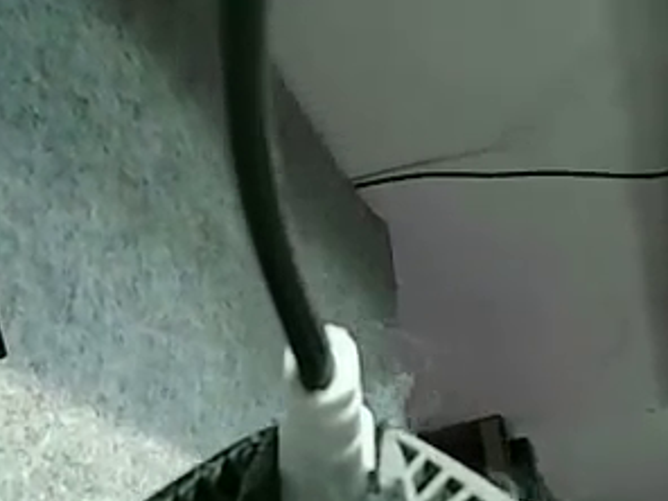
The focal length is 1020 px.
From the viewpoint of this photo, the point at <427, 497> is 111mm away.
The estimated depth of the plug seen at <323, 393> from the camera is 118mm.
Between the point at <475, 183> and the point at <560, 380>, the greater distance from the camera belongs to the point at <560, 380>.
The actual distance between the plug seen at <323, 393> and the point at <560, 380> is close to 996mm.
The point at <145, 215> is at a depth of 419mm.
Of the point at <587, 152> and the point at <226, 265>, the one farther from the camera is the point at <587, 152>.
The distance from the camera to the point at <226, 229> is 509mm.
